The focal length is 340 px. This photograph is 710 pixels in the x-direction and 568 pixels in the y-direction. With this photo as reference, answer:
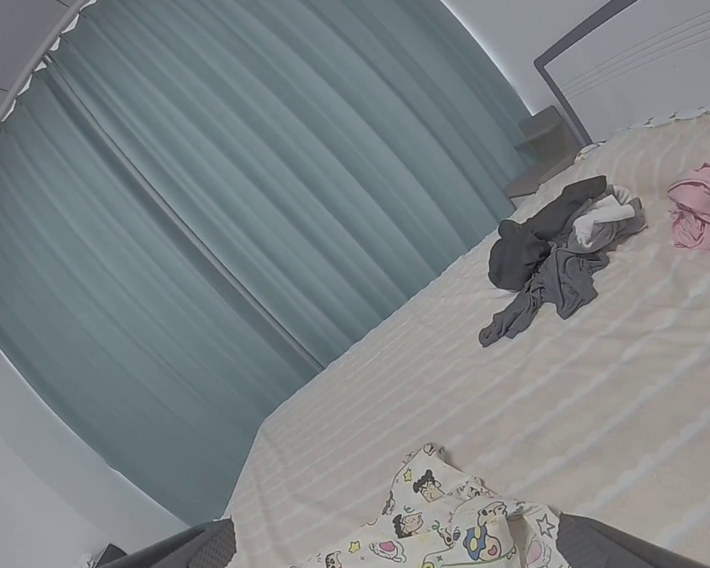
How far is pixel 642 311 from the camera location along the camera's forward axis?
1.378 feet

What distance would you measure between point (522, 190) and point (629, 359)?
4.388ft

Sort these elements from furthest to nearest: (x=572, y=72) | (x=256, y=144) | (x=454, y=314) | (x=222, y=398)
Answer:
1. (x=222, y=398)
2. (x=256, y=144)
3. (x=572, y=72)
4. (x=454, y=314)

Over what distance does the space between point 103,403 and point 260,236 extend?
5.023 ft

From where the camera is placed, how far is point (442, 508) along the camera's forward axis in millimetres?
385

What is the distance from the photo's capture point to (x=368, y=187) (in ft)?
5.457

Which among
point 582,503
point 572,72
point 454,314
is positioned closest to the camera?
point 582,503

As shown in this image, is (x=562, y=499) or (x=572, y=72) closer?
(x=562, y=499)

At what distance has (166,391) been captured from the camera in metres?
1.877

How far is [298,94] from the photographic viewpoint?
1.589m

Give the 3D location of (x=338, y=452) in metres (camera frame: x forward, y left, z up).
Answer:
(0.782, 0.046, -0.412)

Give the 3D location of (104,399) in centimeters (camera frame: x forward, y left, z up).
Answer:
(187.5, 164.1, -66.8)

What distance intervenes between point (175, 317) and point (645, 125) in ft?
7.128

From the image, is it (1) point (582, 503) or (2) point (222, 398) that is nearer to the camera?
(1) point (582, 503)

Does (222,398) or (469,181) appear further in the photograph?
(222,398)

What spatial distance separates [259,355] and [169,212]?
0.882 metres

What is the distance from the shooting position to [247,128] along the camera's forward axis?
5.322ft

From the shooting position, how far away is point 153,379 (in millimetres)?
1859

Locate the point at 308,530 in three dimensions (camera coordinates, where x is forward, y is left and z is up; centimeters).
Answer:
(58.3, 10.5, -49.1)

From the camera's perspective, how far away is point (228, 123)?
1.619 meters

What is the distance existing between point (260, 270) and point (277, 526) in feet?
4.157

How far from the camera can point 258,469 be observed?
1.078m

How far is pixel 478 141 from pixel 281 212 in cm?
102.9
